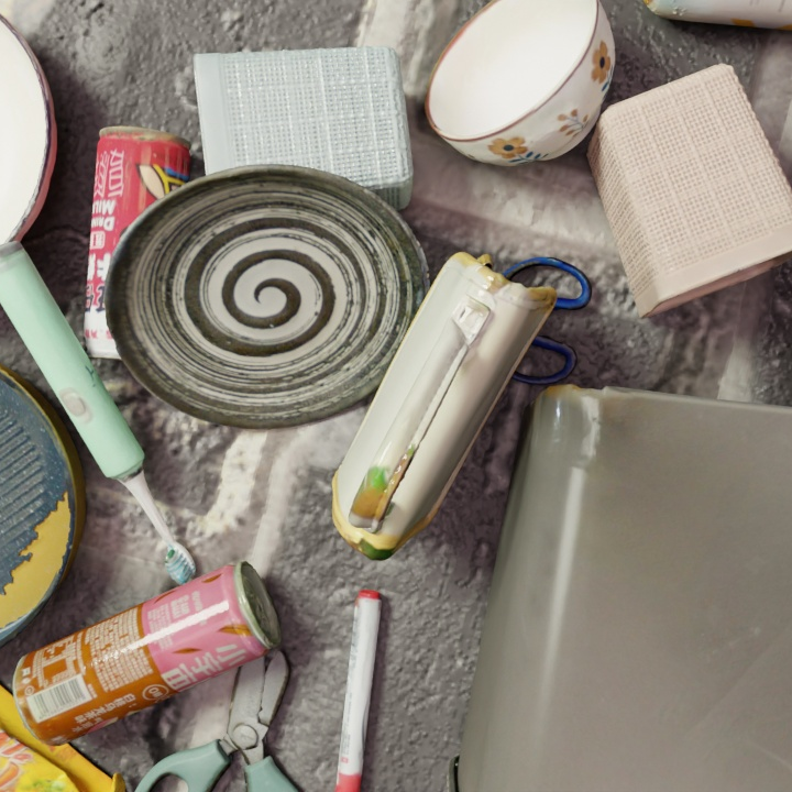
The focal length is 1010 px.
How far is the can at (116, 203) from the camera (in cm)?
59.7
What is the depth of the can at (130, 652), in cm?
59.5
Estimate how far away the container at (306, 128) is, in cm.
57.8
